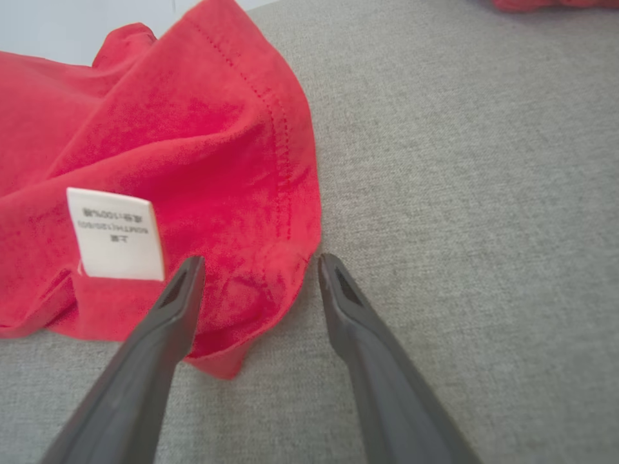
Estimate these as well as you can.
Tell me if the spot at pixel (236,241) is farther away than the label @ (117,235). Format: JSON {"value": true}
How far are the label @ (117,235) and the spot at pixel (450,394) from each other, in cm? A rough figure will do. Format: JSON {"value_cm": 11}
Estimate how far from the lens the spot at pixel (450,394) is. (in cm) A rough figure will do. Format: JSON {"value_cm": 9}
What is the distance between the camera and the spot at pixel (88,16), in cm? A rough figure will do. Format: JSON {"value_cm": 44}
